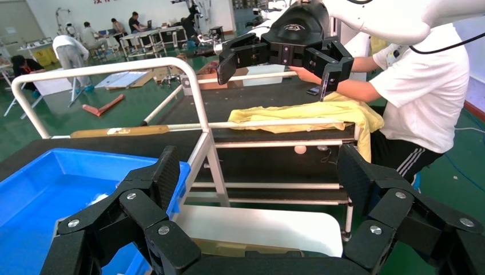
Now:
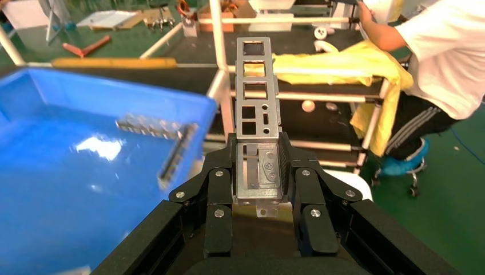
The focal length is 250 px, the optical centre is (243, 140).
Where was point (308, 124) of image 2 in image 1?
[300, 165]
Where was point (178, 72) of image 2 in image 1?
[170, 136]
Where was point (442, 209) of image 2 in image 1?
hidden
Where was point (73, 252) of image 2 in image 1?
out of view
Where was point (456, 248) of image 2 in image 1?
out of view
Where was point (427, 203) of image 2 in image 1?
hidden
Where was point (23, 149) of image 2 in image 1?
[47, 212]
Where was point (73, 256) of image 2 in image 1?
out of view
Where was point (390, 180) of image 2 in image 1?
hidden
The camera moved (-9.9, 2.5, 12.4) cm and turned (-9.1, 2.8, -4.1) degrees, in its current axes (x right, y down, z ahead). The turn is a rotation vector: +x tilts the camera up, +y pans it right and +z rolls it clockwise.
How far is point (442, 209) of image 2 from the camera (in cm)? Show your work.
Same point in image 1: hidden, so can't triangulate
Estimated depth ≈ 135.1 cm
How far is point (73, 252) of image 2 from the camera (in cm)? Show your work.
Same point in image 1: out of view, so can't triangulate
Estimated depth ≈ 28.7 cm
